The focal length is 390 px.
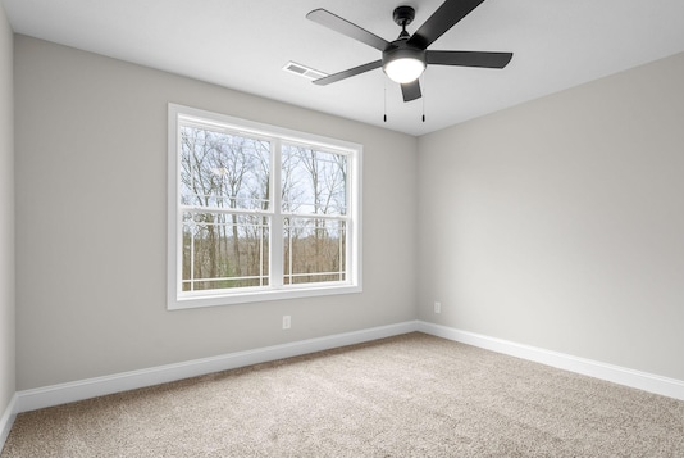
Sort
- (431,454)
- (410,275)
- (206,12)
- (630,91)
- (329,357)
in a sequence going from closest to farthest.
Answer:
(431,454) < (206,12) < (630,91) < (329,357) < (410,275)

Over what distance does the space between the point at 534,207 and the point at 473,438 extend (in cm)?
234

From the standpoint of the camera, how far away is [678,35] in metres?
2.48

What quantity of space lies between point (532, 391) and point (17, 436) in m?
3.33

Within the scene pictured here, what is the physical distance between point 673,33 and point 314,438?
3.42m

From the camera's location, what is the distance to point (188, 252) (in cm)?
342

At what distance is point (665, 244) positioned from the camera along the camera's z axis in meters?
2.75

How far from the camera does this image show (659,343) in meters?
2.77

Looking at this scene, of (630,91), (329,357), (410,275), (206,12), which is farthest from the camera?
(410,275)

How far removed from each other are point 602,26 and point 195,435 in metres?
3.52

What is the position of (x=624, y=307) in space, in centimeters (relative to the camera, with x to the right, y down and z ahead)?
(227, 63, 297)

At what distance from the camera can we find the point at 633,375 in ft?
9.44

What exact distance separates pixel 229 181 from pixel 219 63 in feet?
3.34

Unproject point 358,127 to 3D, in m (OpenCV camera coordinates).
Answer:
(0.19, -1.14, 4.43)

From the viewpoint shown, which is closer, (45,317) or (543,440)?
(543,440)

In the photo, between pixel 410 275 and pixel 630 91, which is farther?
pixel 410 275

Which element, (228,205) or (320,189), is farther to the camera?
(320,189)

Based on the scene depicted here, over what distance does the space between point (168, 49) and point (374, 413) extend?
290cm

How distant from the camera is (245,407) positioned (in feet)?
8.63

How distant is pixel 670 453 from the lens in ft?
6.35

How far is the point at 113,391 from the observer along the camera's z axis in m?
2.91

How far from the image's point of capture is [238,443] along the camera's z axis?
2.16 meters

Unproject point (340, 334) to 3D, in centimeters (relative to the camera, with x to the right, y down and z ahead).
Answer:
(-1, 114, 416)
